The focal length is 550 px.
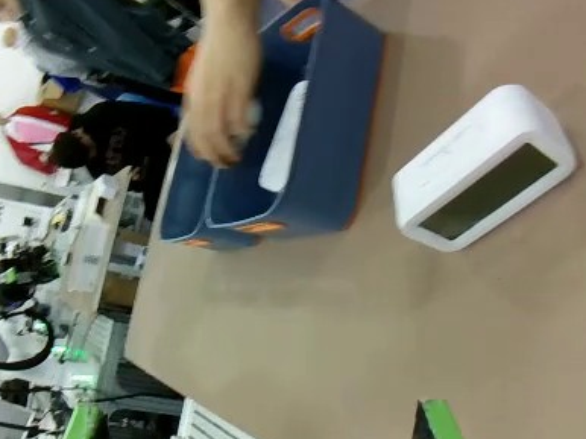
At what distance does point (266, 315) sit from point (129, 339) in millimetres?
613

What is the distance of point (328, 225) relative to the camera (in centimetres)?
57.8

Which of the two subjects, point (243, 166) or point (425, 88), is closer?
point (425, 88)

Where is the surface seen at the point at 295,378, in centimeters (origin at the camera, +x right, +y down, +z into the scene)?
(0.4, 17.4, 58.6)

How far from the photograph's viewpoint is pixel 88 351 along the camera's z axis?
222.8cm

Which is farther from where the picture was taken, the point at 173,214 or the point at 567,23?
the point at 173,214

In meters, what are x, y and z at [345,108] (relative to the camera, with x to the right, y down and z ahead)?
(0.056, -0.117, 0.573)

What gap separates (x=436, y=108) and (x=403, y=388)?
0.856ft

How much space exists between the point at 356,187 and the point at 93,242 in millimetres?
1784

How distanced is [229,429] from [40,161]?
14.474 feet

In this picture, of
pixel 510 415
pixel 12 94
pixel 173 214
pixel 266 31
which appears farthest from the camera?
pixel 12 94

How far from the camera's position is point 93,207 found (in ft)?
7.231

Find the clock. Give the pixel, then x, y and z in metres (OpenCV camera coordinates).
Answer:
(485,166), at (0.129, -0.037, 0.353)

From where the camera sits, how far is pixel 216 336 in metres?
0.787

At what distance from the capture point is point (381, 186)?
1.821 ft

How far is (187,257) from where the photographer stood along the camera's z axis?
98.8 centimetres

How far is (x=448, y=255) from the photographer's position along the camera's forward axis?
1.474 ft

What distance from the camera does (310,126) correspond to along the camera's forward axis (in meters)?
0.543
